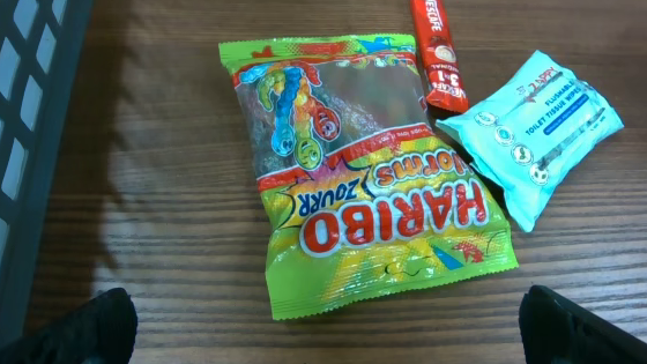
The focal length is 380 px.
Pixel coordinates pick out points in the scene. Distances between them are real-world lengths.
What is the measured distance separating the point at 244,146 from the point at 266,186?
4.3 centimetres

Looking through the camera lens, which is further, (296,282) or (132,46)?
(132,46)

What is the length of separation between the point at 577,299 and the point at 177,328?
8.74 inches

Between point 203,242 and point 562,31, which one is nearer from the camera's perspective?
point 203,242

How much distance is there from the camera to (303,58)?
0.786 feet

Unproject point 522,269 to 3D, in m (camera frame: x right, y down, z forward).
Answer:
(0.118, 0.052, 0.220)

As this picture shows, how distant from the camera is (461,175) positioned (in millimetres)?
207

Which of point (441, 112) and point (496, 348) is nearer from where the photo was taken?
point (496, 348)

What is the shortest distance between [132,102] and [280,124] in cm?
10.6

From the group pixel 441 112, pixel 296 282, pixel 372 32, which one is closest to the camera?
pixel 296 282

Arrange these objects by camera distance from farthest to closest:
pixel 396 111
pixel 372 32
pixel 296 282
pixel 372 32 > pixel 396 111 > pixel 296 282

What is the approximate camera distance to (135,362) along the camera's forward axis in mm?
180

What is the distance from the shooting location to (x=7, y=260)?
0.171 metres

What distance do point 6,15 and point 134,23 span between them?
11.2 cm

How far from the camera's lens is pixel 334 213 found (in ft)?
0.643

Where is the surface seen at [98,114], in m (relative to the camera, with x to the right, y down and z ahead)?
(-0.143, -0.043, 0.240)

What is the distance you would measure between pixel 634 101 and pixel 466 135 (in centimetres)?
18.1

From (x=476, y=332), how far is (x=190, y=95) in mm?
228

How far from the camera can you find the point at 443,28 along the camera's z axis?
0.291 meters

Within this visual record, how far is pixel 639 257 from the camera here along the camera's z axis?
23.1 cm

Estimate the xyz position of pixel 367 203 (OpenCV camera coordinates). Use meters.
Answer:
(0.023, 0.011, 0.196)

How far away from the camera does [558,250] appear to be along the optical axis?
0.227 meters

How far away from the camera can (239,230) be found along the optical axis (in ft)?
0.703
